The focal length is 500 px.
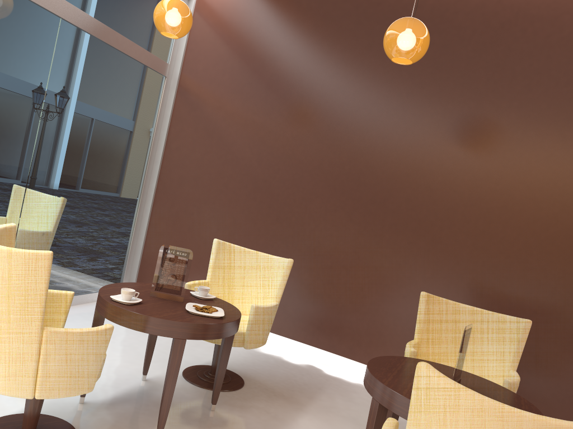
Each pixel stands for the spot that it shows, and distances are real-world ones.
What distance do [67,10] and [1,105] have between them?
981 millimetres

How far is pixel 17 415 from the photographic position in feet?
8.70

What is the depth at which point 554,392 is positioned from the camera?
385 cm

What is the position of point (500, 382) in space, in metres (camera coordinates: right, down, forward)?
(1.42, 1.12, 3.28)

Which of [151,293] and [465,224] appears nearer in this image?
[151,293]

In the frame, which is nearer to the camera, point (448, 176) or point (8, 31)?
point (8, 31)

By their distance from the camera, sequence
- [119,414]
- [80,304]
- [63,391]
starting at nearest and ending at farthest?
[63,391] → [119,414] → [80,304]

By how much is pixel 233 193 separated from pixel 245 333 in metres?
2.06

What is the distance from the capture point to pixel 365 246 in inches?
186

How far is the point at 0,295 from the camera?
210 cm

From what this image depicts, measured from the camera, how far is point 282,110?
16.8 ft

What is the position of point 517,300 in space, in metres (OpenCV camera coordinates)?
(1.89, 0.70, 4.07)

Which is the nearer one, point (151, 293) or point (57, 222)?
point (151, 293)

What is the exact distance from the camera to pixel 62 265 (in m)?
4.61

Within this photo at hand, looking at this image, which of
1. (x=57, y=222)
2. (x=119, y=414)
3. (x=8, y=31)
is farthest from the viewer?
(x=57, y=222)

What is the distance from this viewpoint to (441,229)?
4434 mm

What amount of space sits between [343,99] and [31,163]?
9.43ft

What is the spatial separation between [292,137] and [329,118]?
0.42 meters

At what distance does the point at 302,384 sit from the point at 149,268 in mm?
2378

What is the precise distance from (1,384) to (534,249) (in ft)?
12.4

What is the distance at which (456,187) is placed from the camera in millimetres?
4402

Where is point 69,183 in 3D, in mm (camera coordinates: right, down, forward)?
(-1955, -279, 4462)

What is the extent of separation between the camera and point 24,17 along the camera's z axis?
3695 millimetres
